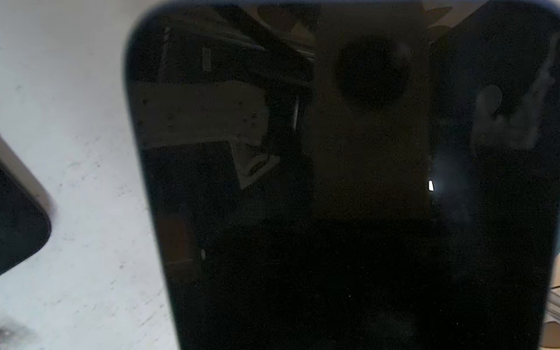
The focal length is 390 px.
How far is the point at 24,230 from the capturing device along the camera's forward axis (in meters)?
0.17

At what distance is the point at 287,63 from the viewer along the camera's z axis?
2.83 inches

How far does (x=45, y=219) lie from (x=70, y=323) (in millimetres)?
51

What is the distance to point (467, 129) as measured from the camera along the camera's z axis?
0.07 meters

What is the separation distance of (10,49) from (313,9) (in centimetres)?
12.9

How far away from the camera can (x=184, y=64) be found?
75mm

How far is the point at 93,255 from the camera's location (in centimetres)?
18.9

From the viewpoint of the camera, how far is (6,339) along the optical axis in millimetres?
179

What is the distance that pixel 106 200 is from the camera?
186 mm

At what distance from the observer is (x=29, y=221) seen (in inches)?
6.57

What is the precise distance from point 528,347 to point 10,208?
173 mm

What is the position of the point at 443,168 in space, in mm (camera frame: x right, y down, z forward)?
(30, -1, 68)

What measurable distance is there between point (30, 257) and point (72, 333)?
0.131 feet

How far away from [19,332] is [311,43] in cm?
17.8

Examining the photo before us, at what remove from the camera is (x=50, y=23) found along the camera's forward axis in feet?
0.53

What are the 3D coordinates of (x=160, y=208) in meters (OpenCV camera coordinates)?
(-0.022, 0.007, 0.083)

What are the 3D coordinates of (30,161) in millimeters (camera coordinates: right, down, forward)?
(-89, -3, 169)
